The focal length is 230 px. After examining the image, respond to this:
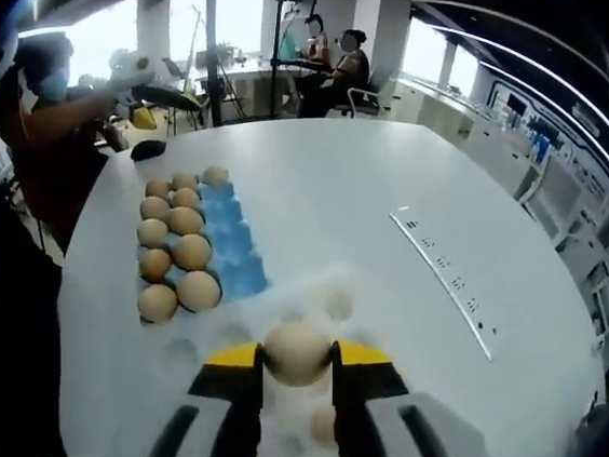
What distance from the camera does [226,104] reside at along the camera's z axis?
2609 mm

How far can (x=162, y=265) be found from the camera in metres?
0.20

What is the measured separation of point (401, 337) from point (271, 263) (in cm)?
18.0

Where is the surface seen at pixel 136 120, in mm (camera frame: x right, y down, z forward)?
(-236, -157, 230)

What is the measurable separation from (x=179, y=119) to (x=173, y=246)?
310.7 centimetres

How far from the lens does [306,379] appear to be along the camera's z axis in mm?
91

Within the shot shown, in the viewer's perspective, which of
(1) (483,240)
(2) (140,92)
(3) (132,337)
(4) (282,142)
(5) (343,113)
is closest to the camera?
(3) (132,337)

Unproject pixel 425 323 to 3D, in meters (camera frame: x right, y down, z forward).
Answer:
(0.151, 0.115, 0.234)

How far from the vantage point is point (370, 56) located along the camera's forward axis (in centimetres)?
298.7

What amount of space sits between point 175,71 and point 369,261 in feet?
7.87

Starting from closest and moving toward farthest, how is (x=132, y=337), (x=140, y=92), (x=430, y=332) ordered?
1. (x=132, y=337)
2. (x=430, y=332)
3. (x=140, y=92)

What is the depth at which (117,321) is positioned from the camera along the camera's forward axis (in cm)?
18.5

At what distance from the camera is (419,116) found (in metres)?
2.47

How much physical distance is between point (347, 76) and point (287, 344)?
2161mm

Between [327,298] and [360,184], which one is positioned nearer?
[327,298]

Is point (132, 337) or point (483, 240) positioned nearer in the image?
point (132, 337)

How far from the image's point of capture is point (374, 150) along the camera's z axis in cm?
54.1

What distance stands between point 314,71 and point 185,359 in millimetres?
2307

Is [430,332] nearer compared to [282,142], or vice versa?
[430,332]

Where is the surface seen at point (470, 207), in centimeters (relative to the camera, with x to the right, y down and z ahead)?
(38.6, -5.1, 42.5)

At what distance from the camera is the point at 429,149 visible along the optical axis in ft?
2.06

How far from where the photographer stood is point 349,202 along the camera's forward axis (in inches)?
14.83
